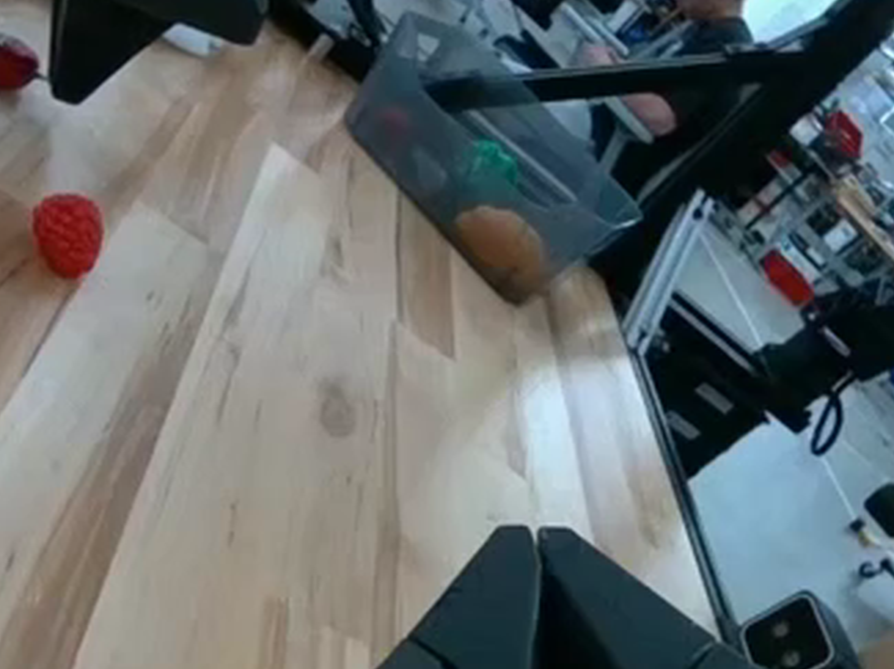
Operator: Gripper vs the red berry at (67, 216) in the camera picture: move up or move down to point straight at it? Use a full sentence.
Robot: For the fingers to point right at the red berry at (67, 216), the wrist-cam view says move up.
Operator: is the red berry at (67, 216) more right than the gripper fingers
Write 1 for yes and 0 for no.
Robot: 0
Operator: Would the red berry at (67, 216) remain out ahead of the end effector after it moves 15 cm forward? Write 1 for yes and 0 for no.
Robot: 1
